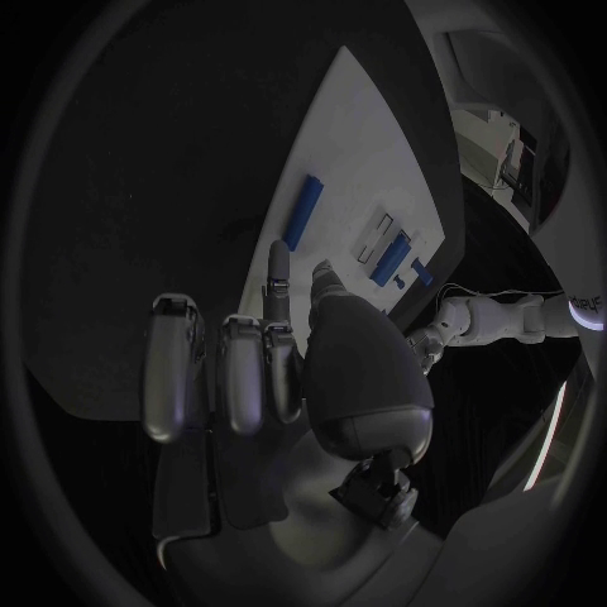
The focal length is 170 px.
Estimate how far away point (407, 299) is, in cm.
42.4
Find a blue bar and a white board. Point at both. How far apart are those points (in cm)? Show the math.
Blue bar: pixel (397, 252), depth ≈ 18.8 cm
White board: pixel (350, 139), depth ≈ 11.2 cm
Offset across the image ≈ 9.9 cm
Depth offset = 18.8 - 11.2 = 7.6 cm
Total distance = √(offset across the image² + depth offset²) = √(9.9² + 7.6²) = 12.5 cm
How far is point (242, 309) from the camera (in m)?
0.177
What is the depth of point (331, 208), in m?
0.149
